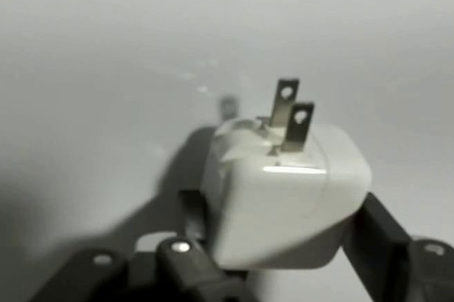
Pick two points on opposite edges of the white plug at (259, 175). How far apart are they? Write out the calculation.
True span ≈ 5.3 cm
Endpoints: (216, 128), (332, 256)
Span in pixels = √((332 - 216)² + (256 - 128)²) = 173 px
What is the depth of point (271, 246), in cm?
14.8
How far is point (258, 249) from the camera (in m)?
0.148
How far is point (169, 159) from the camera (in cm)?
17.1
